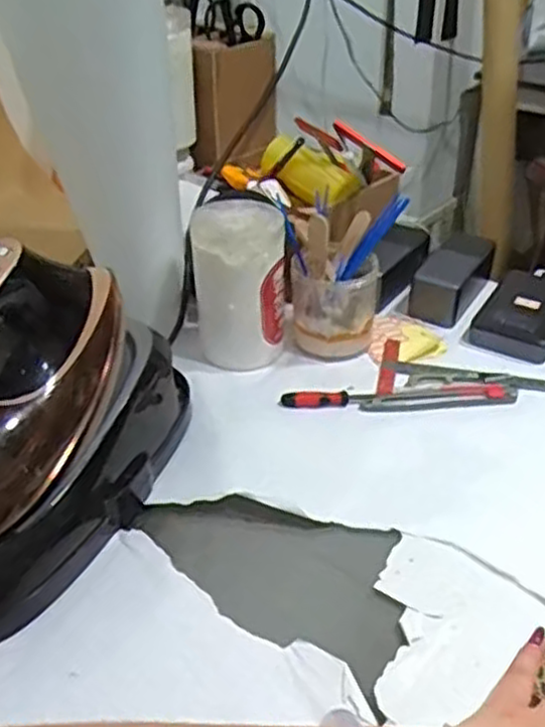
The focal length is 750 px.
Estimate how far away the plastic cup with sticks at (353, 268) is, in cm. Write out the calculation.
Edges: (394, 196), (349, 358)
Real size ≈ 16.4 cm
Apparent size = √((394 − 349)² + (358 − 196)²) = 168 px
Depth = focal length × real size ÷ apparent size = 750 × 16.4 ÷ 168 = 73.2 cm
